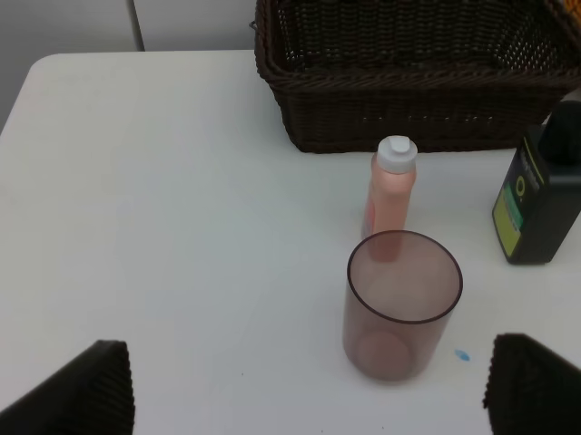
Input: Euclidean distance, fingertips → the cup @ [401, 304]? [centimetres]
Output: Approximately 29.4 centimetres.
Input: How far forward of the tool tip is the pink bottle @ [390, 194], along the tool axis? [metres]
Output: 0.279 metres from the fingertips.
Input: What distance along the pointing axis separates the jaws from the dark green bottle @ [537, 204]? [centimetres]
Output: It's 27.3 centimetres.
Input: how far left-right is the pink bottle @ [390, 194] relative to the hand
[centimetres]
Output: Looks like 6.8 centimetres to the right.
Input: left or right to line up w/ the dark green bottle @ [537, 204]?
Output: Right, no doubt.
